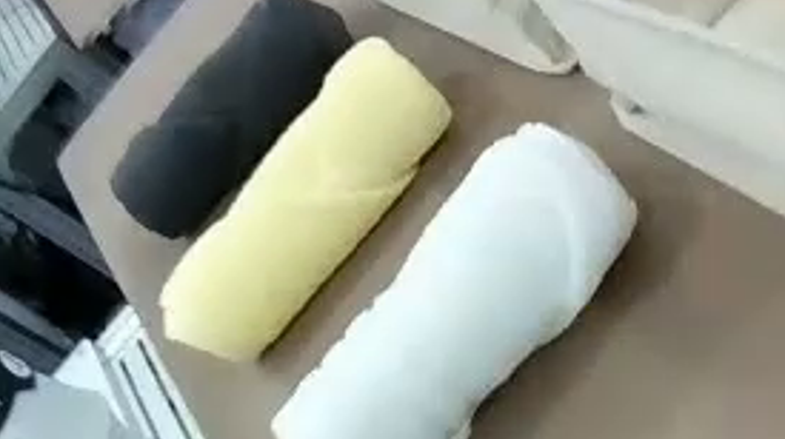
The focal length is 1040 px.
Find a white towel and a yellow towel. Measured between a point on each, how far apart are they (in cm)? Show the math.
White towel: pixel (538, 220), depth ≈ 47.4 cm
Yellow towel: pixel (341, 163), depth ≈ 61.3 cm
Difference across the image ≈ 11.4 cm
Depth difference = 61.3 - 47.4 = 13.9 cm
Straight-line distance = √(difference across the image² + depth difference²) = √(11.4² + 13.9²) = 18.0 cm
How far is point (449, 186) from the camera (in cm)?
62.2
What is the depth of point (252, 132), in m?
0.73
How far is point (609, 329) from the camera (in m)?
0.50
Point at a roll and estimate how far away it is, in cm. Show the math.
Pixel: (246, 92)
Edge pixels: (138, 217), (323, 8)
Apparent size = √((323 - 138)² + (217 - 8)²) = 279 px
Real size ≈ 20.7 cm
Distance from the camera = focal length × real size / apparent size = 1040 × 20.7 / 279 = 77.2 cm
